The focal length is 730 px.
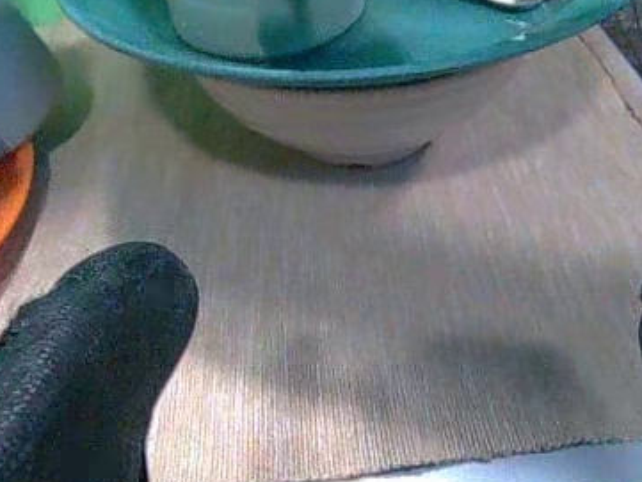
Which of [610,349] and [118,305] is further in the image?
[610,349]

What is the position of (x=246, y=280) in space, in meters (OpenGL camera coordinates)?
(-0.026, -0.014, -0.253)

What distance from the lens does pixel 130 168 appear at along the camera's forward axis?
1.011 ft

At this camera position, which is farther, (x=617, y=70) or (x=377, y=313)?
(x=617, y=70)

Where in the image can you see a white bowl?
(345, 116)

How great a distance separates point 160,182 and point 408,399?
144 millimetres

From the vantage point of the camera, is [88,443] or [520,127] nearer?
[88,443]

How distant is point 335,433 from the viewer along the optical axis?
0.675ft

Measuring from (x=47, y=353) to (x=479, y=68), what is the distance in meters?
0.167

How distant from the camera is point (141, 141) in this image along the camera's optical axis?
322 mm

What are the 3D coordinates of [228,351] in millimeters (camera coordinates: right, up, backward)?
(-29, -35, -231)

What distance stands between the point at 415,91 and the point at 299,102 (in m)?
0.036

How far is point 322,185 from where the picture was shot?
28.6cm

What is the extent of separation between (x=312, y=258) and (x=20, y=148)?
5.43 inches

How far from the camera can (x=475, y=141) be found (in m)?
0.298

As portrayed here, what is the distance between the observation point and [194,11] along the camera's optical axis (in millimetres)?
234

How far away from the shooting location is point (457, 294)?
0.238 metres

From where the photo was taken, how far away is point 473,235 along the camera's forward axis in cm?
25.7
